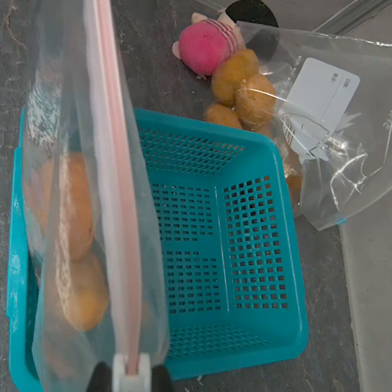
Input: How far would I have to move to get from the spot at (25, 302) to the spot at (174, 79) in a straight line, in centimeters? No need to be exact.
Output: Approximately 41 cm.
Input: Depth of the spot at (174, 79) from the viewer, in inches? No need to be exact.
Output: Approximately 22 in.
